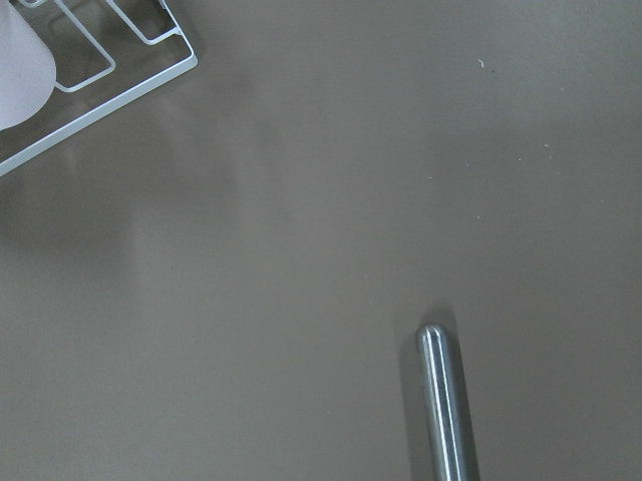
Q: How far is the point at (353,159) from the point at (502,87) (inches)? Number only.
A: 5.4
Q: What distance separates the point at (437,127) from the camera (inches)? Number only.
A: 14.8
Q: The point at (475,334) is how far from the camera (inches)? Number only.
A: 14.2
